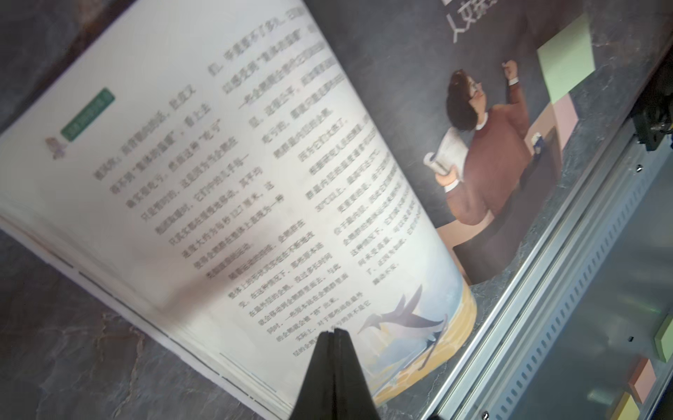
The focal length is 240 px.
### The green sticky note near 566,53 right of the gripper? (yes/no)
yes

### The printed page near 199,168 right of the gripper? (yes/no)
no

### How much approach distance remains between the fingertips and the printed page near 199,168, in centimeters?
4.5 centimeters

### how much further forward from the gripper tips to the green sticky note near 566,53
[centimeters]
20.5 centimeters

